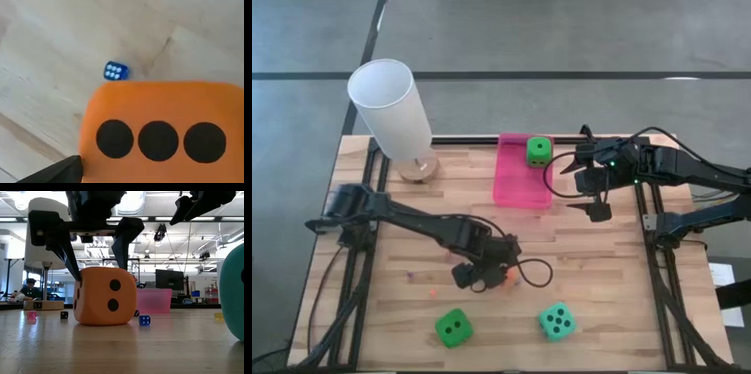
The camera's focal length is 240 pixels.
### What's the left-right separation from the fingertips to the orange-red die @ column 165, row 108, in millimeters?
2 to the left

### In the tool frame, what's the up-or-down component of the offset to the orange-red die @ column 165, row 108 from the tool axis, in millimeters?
27 up

